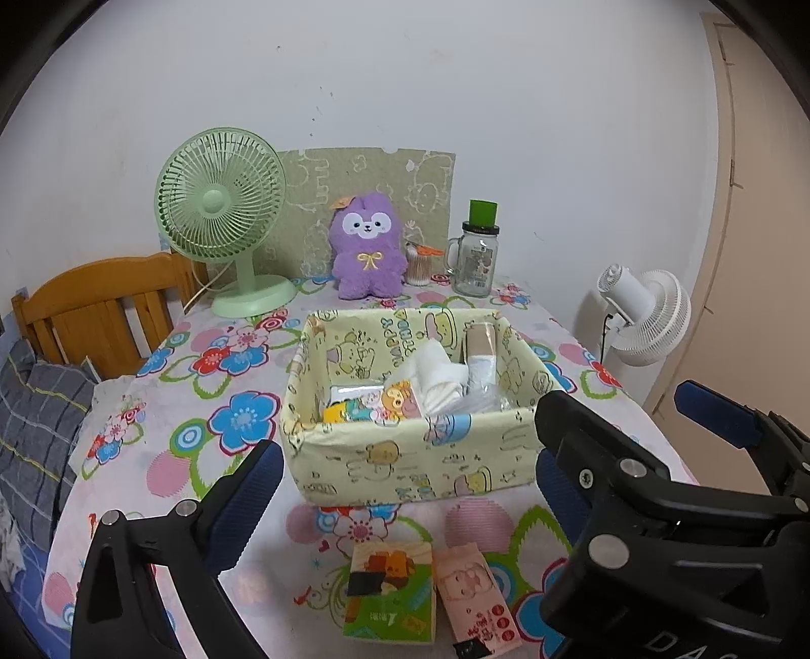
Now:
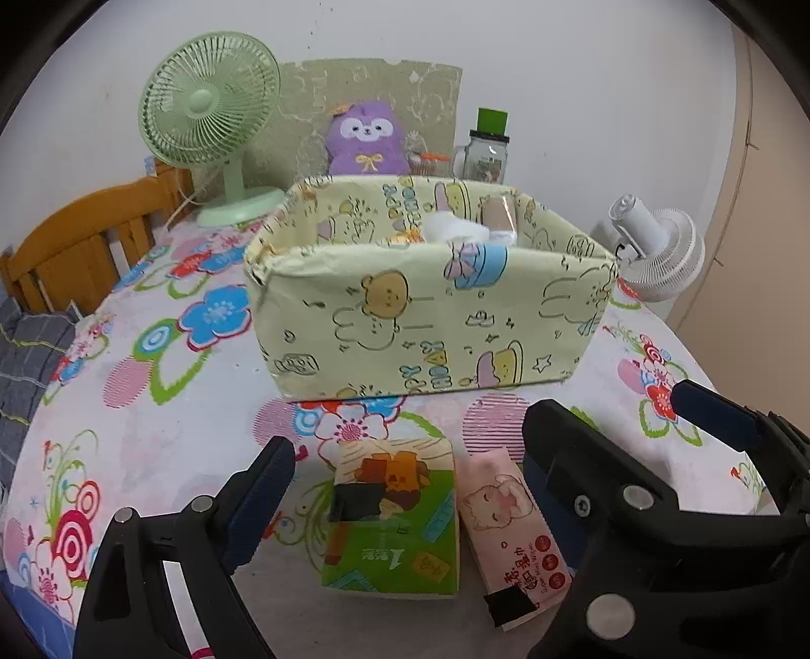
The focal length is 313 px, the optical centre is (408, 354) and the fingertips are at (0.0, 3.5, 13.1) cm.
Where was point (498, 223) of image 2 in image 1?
[480, 348]
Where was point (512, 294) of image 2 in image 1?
[477, 441]
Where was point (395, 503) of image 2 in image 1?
[391, 584]
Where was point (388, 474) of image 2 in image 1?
[387, 566]
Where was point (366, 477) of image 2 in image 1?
[372, 567]
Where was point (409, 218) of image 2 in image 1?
[404, 346]
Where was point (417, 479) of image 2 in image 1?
[406, 570]
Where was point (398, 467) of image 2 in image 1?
[394, 561]
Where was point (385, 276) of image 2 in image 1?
[382, 444]
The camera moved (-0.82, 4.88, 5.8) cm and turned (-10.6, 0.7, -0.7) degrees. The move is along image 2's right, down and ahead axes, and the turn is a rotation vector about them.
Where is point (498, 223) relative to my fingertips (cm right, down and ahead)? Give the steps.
In image 1: (480, 348)
Lens distortion: too large to triangulate
Estimated depth ≈ 23.7 cm
Right of the camera ≈ 7.5 cm
Down from the camera ≈ -10.9 cm
From the fingertips = (right, down, depth) − fingertips = (7.5, -10.9, 23.7) − (0.0, 3.5, 13.1) = (7.5, -14.4, 10.6) cm
Between the fingers? no
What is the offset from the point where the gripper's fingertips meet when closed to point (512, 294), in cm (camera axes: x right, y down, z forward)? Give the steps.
In image 1: (477, 441)
Lens distortion: too large to triangulate
Estimated depth ≈ 14.0 cm
Right of the camera ≈ 4.9 cm
Down from the camera ≈ -2.8 cm
From the fingertips = (right, down, depth) − fingertips = (4.9, -2.8, 14.0) − (0.0, 3.5, 13.1) = (4.9, -6.3, 0.9) cm
Between the fingers? no
